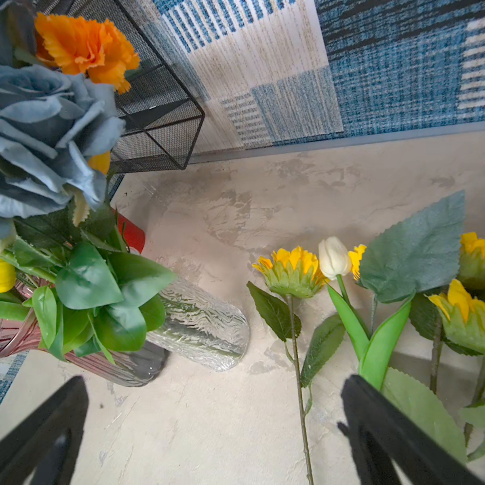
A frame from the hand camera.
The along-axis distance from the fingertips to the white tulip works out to 20 centimeters.
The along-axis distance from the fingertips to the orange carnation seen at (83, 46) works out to 15 centimeters.
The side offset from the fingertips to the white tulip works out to 13 centimeters to the right.
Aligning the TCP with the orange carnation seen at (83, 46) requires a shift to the left.
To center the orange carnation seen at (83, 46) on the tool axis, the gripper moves 9 centimeters to the left and 11 centimeters up.
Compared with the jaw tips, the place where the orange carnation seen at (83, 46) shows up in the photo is higher.
